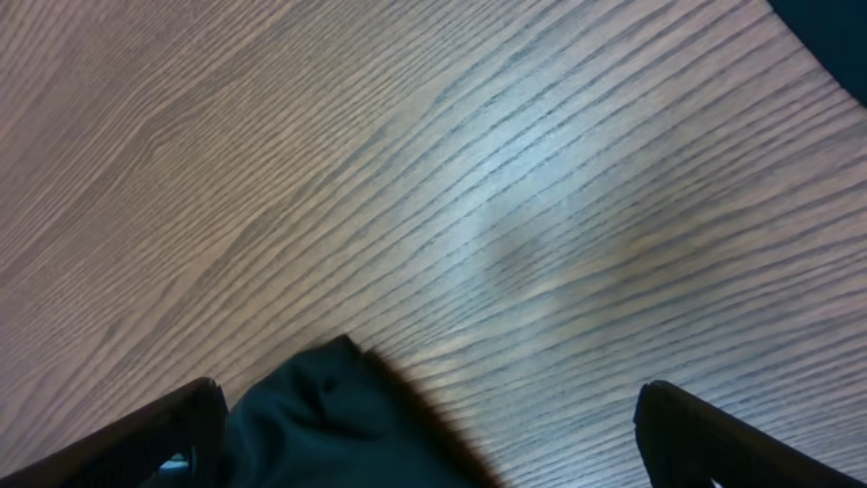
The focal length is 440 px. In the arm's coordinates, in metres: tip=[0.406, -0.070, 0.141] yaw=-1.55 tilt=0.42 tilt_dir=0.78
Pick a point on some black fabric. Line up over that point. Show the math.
Black fabric: pixel (827, 22)
Where the gripper would land: (512, 272)
Error right in the picture ~ 0.126 m
Error up in the picture ~ 0.113 m
Picture right, in the arm's axes = (cos(yaw), sin(yaw)) = (cos(-1.55), sin(-1.55)) = (0.021, -1.000)
Picture up, in the arm's axes = (-sin(yaw), cos(yaw)) = (1.000, 0.021)
Move = error right * picture right + error up * picture up = 0.126 * (0.021, -1.000) + 0.113 * (1.000, 0.021) = (0.116, -0.124) m
New position = tip + move = (0.406, -0.070) + (0.116, -0.124) = (0.522, -0.194) m
Distance to move = sqrt(0.116**2 + (-0.124)**2) = 0.170 m
Lined up before moving (within 0.02 m)? 0.170 >= 0.02, so no
